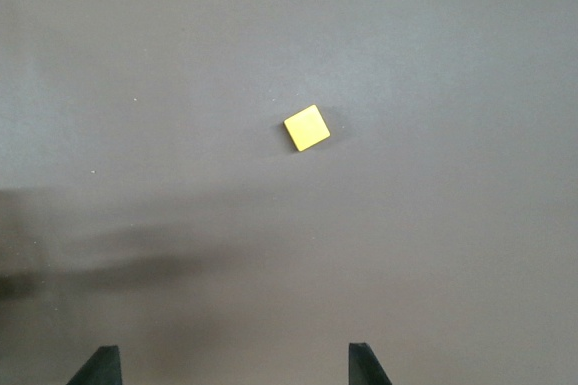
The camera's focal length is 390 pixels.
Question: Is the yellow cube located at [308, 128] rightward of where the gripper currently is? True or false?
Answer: true

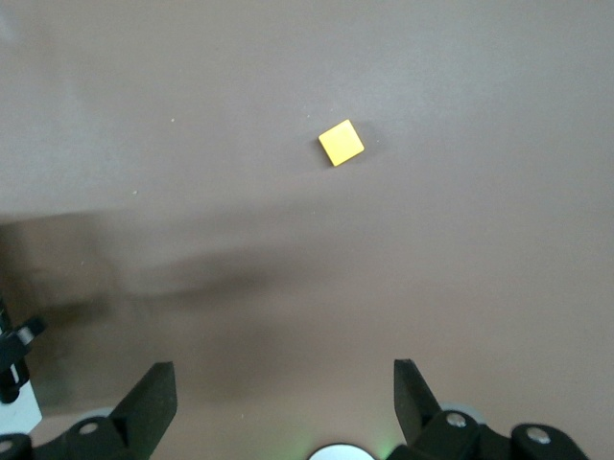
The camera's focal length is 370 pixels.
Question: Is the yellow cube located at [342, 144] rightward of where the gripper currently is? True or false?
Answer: true

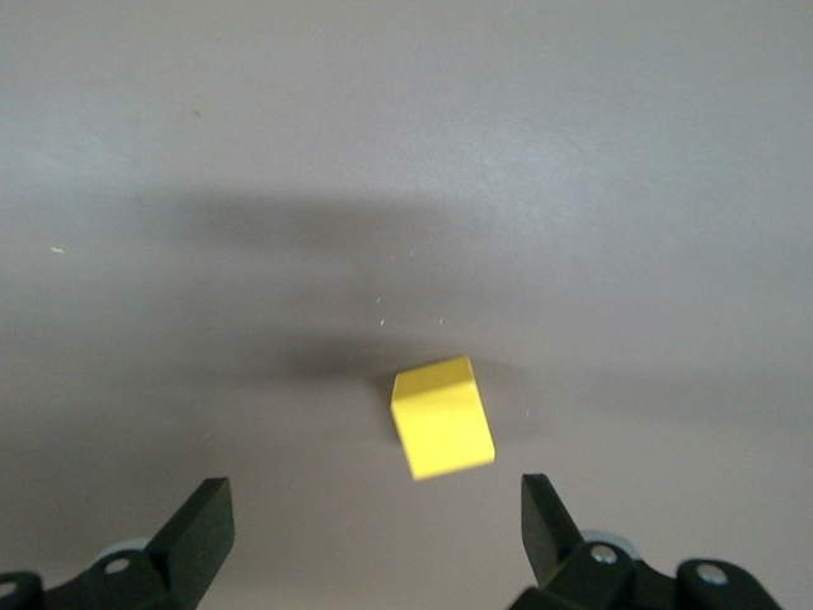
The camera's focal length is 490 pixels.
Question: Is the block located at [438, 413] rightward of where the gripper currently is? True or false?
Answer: true

